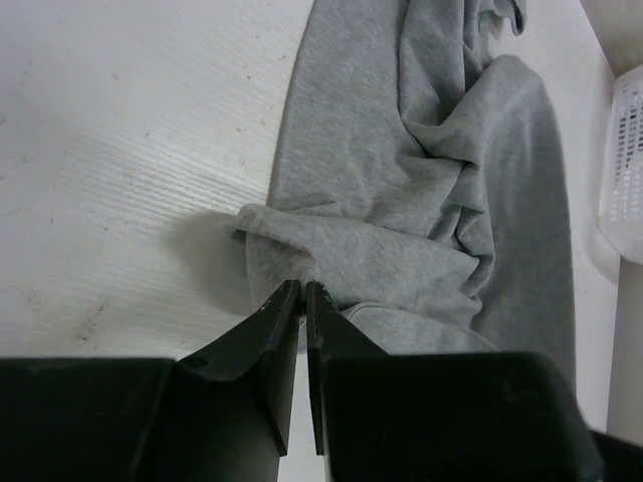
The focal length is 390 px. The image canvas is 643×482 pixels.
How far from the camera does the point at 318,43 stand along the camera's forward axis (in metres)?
0.237

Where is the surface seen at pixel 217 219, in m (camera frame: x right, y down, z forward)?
(-0.048, -0.014, 0.195)

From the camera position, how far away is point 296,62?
0.746 feet

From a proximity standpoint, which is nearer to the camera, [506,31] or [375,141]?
[375,141]

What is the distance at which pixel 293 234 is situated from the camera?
0.639ft

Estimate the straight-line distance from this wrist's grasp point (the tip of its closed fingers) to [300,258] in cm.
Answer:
4.7

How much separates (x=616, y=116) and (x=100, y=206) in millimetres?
774

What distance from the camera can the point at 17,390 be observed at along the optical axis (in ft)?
0.107

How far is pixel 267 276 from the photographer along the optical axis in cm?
19.4

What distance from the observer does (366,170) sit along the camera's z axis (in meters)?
0.259

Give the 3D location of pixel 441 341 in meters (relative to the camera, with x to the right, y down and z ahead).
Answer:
(0.097, 0.072, 0.296)

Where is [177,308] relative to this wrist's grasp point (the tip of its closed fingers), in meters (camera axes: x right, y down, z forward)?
(-0.059, 0.013, 0.034)

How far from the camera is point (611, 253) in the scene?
66.2 cm

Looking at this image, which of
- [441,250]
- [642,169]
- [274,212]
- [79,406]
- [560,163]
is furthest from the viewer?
[642,169]

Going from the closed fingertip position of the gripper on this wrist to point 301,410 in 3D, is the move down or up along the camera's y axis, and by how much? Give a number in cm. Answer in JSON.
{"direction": "down", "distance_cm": 8.0}

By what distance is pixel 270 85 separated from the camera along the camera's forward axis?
215 millimetres

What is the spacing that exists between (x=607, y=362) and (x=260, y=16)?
761mm

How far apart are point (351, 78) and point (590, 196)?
514 mm

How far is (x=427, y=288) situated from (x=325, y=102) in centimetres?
14.9

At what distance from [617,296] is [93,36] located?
84.3cm

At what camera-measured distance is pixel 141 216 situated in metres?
0.172

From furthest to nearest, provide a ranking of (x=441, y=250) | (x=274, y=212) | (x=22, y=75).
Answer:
1. (x=441, y=250)
2. (x=274, y=212)
3. (x=22, y=75)

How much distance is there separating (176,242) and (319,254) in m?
0.072

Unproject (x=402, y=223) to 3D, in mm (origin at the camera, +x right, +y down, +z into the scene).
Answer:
(60, -16, 264)

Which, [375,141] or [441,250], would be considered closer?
[375,141]

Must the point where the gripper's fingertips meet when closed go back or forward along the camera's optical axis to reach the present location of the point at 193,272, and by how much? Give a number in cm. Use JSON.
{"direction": "forward", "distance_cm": 3.8}

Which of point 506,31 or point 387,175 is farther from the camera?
point 506,31
